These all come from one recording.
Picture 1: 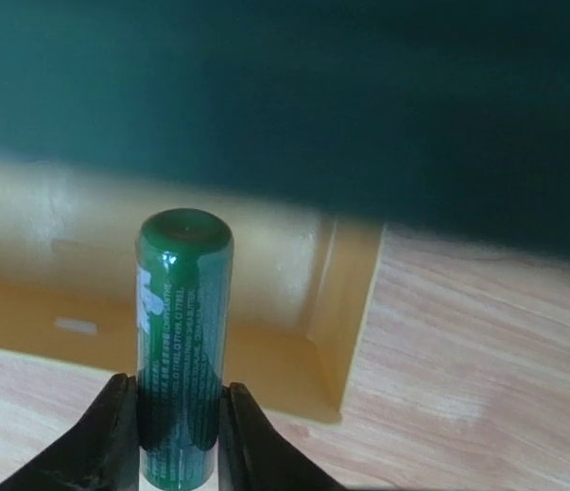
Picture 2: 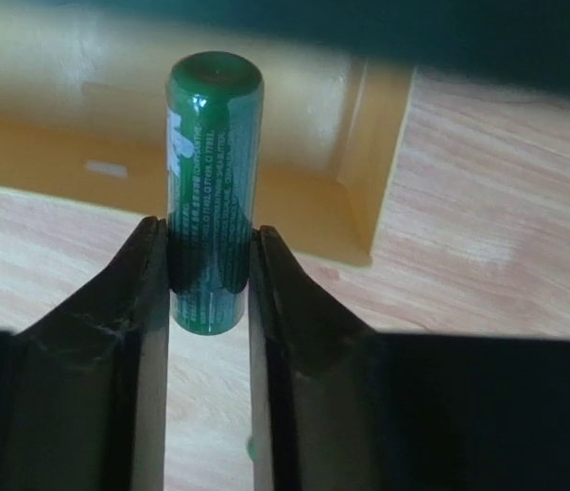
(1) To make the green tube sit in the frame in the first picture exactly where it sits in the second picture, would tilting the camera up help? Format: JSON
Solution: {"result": "no"}
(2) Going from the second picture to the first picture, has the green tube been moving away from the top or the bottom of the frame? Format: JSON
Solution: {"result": "the top"}
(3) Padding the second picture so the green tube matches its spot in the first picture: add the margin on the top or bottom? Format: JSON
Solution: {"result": "top"}
